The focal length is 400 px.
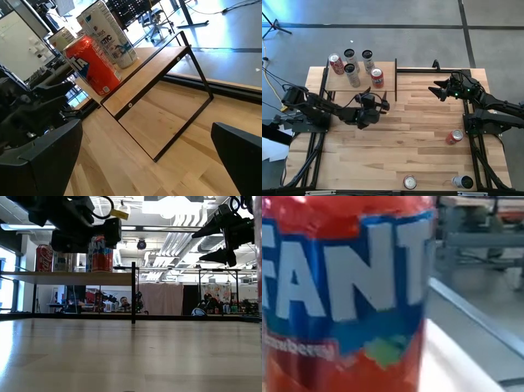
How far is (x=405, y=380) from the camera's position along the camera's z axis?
14.8cm

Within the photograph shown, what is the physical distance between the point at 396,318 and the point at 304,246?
37 mm

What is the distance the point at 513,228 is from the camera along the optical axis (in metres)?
3.808

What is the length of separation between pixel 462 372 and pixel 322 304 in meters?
0.149

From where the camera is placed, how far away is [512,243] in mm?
3635

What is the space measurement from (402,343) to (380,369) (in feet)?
0.039

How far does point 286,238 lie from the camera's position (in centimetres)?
12.7

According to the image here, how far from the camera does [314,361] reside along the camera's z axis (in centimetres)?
13.5

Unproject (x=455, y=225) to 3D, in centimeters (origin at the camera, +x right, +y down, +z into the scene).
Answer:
(55.1, -60.2, 369.3)

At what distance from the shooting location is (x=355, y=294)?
0.127m

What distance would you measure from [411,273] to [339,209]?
3.1 centimetres

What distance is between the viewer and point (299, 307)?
0.425 feet

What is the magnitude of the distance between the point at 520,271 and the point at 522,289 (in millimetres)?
658

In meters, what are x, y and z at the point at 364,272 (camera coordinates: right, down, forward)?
(-0.009, -0.006, 0.125)

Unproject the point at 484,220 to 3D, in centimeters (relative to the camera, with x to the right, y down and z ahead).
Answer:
(82.1, -65.0, 371.8)

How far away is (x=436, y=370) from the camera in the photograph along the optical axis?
0.827ft

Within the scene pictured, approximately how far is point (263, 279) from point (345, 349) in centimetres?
3.6

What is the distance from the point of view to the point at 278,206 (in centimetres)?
12.8
